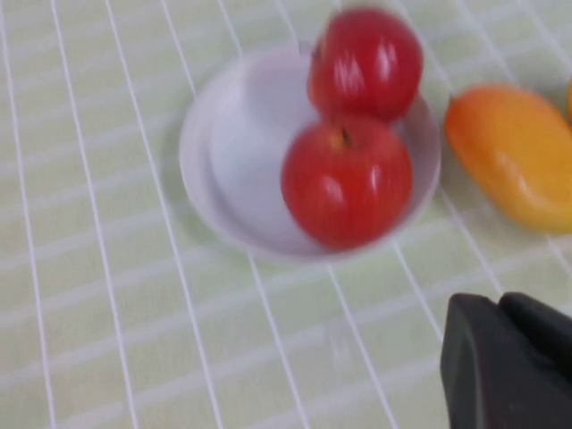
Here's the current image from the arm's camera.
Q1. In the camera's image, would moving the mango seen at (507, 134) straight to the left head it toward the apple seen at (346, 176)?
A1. yes

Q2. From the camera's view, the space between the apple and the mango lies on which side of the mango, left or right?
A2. left

